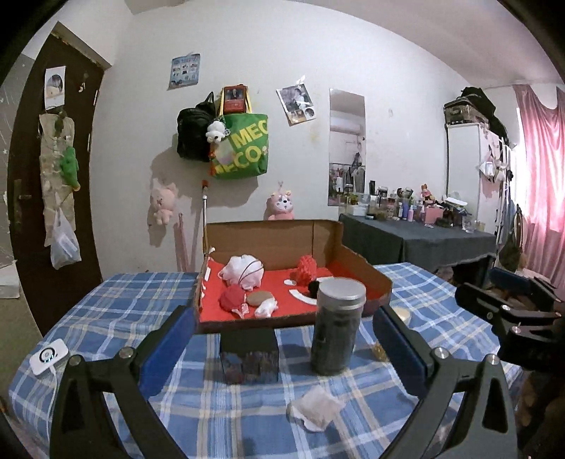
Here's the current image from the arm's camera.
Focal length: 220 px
Estimate depth: the black box @ (248,356). (in m) Answer: Around 0.220 metres.
Which is the more faraway one, the small white pouch or the red ball? Answer: I think the red ball.
In this image, is the metal lid narrower than 0.1 metres? Answer: Yes
Estimate depth: the cardboard box @ (353,261). (in m) Answer: Roughly 0.514 metres.
